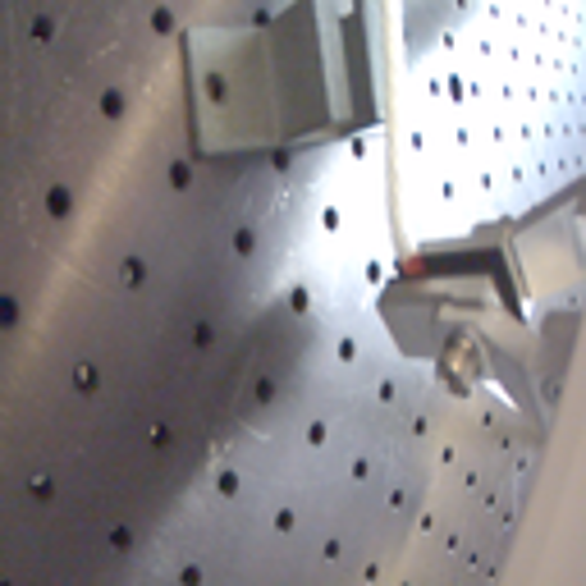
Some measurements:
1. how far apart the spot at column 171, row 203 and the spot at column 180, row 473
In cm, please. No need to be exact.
around 6 cm
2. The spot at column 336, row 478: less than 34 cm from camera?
yes
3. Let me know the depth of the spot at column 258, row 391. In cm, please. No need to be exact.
around 15 cm
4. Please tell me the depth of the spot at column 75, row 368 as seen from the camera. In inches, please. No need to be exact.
around 4 in
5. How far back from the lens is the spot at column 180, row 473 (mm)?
around 128 mm
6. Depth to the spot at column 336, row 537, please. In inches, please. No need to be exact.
around 6 in
